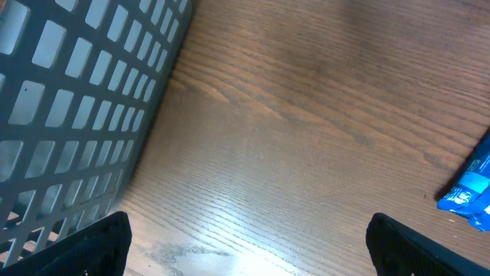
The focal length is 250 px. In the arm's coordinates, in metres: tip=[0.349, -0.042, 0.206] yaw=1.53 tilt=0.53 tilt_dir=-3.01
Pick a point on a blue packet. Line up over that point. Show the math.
Blue packet: at (465, 202)
Spot straight below the gripper: (263, 176)
Error right in the image ≈ 0.220 m
Error up in the image ≈ -0.021 m
Image right, in the arm's axes = (cos(yaw), sin(yaw)) = (cos(1.53), sin(1.53)) = (0.041, 0.999)
Image up, in the arm's axes = (-sin(yaw), cos(yaw)) = (-0.999, 0.041)
Move = error right · image right + error up · image up = 0.220 · (0.041, 0.999) + (-0.021) · (-0.999, 0.041) = (0.030, 0.219) m
New position = tip + move = (0.349, -0.042) + (0.030, 0.219) = (0.379, 0.177) m
Distance to move = √(0.030² + 0.219²) = 0.221 m
Lined up before moving (within 0.02 m)? 0.221 ≥ 0.02, so no
